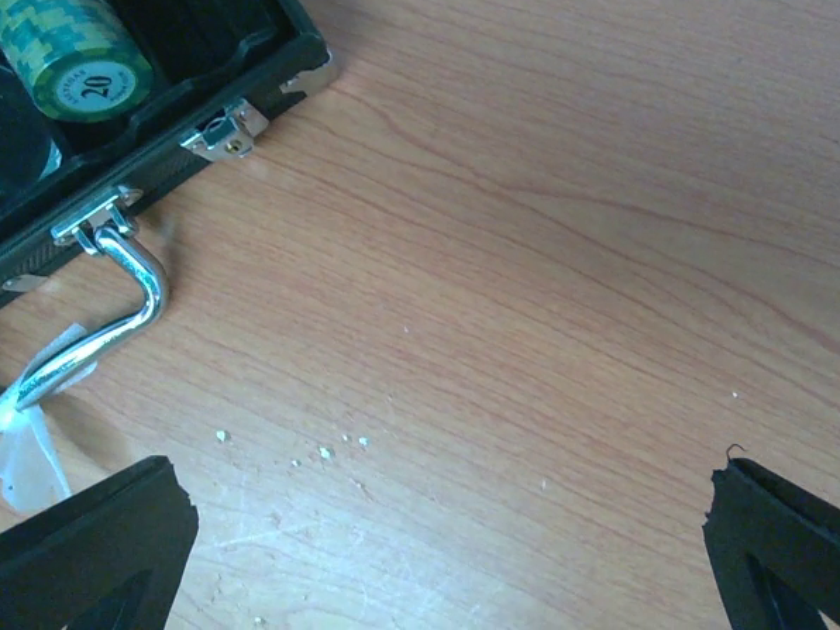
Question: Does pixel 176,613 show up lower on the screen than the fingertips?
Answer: yes

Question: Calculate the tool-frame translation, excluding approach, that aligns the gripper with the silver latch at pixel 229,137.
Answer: 75 millimeters to the left; 38 millimeters up

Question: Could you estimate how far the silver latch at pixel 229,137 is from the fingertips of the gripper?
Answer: approx. 145 millimeters

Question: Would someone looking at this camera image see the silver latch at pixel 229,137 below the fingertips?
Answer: no

